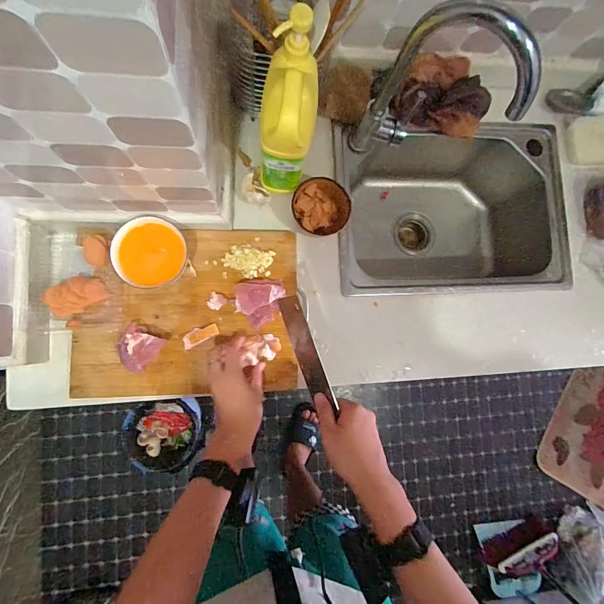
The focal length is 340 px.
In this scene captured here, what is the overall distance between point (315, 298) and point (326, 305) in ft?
0.081

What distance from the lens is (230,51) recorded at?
1.710 feet

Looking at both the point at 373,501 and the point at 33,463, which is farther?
the point at 33,463

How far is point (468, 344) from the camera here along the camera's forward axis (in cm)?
67.5

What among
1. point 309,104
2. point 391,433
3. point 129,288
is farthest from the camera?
point 391,433

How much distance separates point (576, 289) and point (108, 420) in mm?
1466

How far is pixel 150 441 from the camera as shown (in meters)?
1.109

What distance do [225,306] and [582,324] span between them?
2.349 ft

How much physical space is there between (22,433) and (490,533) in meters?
1.800

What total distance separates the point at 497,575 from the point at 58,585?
156.7 centimetres

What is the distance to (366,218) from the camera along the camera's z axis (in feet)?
2.834

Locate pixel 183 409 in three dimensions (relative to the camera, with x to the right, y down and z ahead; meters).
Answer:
(-0.396, 0.356, 1.141)

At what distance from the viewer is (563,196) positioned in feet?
2.319

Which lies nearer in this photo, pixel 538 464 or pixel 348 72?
pixel 348 72

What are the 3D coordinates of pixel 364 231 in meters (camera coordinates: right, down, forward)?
(0.157, -0.178, 0.867)

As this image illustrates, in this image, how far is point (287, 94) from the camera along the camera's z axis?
0.422 metres

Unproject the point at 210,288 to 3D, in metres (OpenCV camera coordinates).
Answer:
(-0.157, -0.023, 0.590)

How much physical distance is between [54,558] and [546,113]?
193.1cm

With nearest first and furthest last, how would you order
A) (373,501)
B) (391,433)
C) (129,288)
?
(373,501), (129,288), (391,433)

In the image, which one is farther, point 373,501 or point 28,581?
point 28,581

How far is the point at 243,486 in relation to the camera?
0.457m

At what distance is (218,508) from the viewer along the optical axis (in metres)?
0.425

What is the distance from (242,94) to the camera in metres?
0.568
